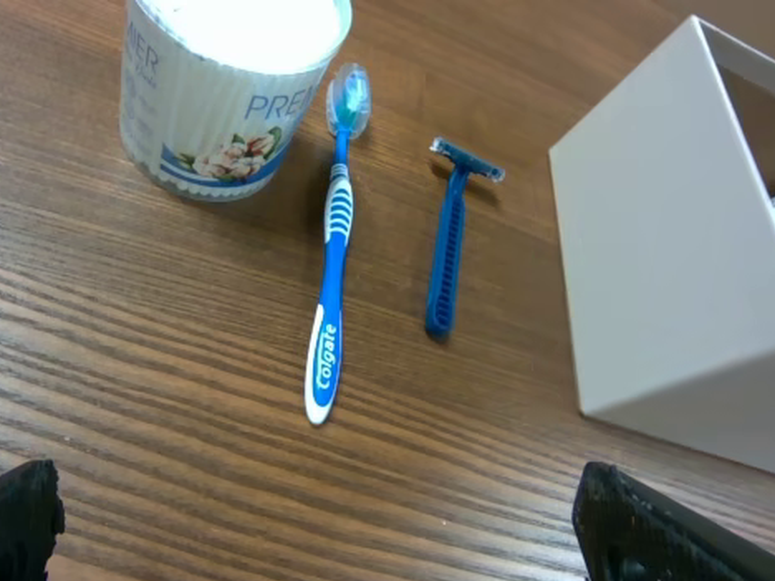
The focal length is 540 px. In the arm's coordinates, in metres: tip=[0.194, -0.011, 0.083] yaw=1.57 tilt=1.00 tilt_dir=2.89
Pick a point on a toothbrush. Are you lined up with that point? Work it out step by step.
Toothbrush: at (350, 88)
Where the gripper would land if it went straight down: (209, 535)
Error right in the picture ≈ 0.046 m
Error up in the picture ≈ 0.208 m
Picture right, in the arm's axes = (cos(yaw), sin(yaw)) = (cos(1.57), sin(1.57)) = (0.001, 1.000)
Picture up, in the arm's axes = (-sin(yaw), cos(yaw)) = (-1.000, 0.001)
Move = error right × picture right + error up × picture up = 0.046 × (0.001, 1.000) + 0.208 × (-1.000, 0.001) = (-0.208, 0.046) m
New position = tip + move = (0.194, -0.011) + (-0.208, 0.046) = (-0.014, 0.035) m
Distance to move = √((-0.208)² + 0.046²) = 0.213 m
Lined up (within 0.02 m)? 0.213 ≥ 0.02, so no
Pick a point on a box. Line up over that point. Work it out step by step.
Box: at (711, 346)
Where the gripper would land if it went straight down: (209, 535)
Error right in the picture ≈ 0.173 m
Error up in the picture ≈ 0.066 m
Picture right, in the arm's axes = (cos(yaw), sin(yaw)) = (cos(1.57), sin(1.57)) = (0.001, 1.000)
Picture up, in the arm's axes = (-sin(yaw), cos(yaw)) = (-1.000, 0.001)
Move = error right × picture right + error up × picture up = 0.173 × (0.001, 1.000) + 0.066 × (-1.000, 0.001) = (-0.066, 0.173) m
New position = tip + move = (0.194, -0.011) + (-0.066, 0.173) = (0.128, 0.162) m
Distance to move = √((-0.066)² + 0.173²) = 0.185 m
Lined up before the move (within 0.02 m)? 0.185 ≥ 0.02, so no
